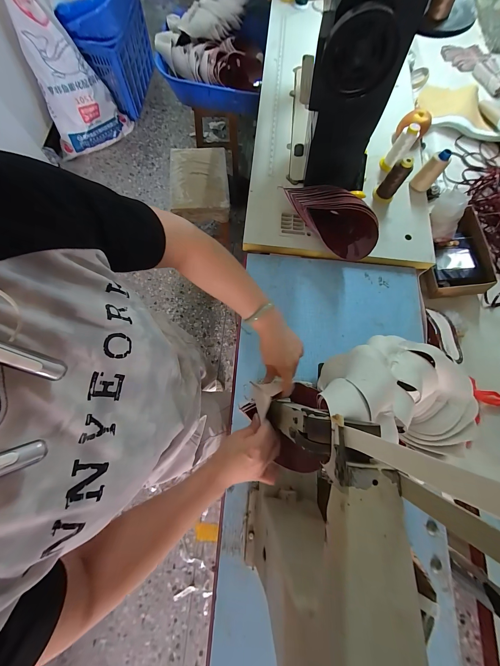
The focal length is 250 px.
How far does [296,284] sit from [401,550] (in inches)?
22.41

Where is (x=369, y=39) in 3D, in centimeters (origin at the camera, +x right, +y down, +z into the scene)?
(18.5, -45.8, 35.9)

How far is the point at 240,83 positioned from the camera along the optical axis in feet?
3.554

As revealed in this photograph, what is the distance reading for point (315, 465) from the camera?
19.29 inches

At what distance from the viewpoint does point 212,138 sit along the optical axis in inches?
67.36

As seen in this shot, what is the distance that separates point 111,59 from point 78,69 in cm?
22.6

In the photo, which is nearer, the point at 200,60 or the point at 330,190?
the point at 330,190

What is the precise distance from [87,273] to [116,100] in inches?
85.87

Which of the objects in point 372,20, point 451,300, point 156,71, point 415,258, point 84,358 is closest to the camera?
point 84,358

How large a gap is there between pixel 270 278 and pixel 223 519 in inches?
23.02

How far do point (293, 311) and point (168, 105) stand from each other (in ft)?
6.663

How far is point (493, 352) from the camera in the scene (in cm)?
77.9

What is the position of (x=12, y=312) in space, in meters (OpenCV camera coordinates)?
(-0.163, -0.015, 0.169)

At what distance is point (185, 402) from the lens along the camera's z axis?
43.0 centimetres

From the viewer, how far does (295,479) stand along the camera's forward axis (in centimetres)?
56.8

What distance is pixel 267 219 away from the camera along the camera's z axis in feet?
2.347

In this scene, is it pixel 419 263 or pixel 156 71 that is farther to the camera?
pixel 156 71

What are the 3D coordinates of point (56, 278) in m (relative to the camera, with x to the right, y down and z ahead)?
(-0.157, -0.045, 0.197)

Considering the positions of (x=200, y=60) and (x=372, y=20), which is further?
(x=200, y=60)

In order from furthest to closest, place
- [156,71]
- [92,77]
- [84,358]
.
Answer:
1. [156,71]
2. [92,77]
3. [84,358]

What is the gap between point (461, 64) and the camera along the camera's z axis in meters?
1.063

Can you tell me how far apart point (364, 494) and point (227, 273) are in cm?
33.6

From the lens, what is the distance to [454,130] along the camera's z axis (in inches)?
36.76
